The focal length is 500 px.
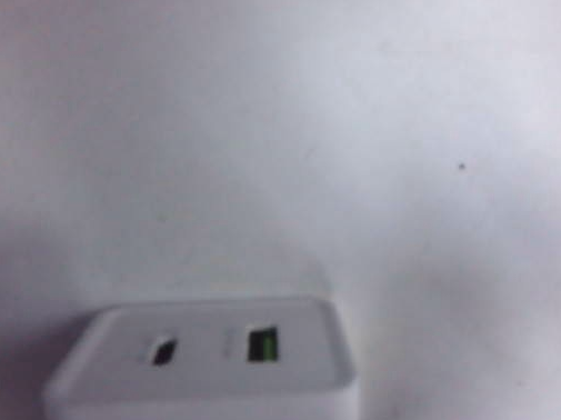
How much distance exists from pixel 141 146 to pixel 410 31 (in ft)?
0.157

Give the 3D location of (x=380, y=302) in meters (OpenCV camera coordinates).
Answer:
(0.019, 0.017, 0.094)

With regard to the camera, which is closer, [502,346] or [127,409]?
[127,409]

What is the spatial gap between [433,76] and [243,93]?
31 mm

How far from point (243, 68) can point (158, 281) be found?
0.041 m

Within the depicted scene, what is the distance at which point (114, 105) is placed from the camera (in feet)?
0.276

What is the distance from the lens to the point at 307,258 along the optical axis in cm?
9.1

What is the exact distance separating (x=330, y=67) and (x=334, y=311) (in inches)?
1.68

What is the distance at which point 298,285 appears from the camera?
0.093 meters

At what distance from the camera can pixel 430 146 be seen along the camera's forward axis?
87mm

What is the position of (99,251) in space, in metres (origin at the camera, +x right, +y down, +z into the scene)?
(-0.032, 0.007, 0.090)

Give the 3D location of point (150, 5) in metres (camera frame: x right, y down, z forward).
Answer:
(-0.020, -0.032, 0.080)

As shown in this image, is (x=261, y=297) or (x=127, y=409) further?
(x=261, y=297)

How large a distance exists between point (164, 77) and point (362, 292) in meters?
0.051

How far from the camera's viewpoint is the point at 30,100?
0.274 ft

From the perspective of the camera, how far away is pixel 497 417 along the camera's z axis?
0.101 metres

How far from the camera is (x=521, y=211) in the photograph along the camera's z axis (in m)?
0.090

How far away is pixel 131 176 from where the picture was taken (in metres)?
0.087

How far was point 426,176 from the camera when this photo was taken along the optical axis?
88mm

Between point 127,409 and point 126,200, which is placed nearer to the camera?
point 127,409

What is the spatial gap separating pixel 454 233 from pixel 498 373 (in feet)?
0.102
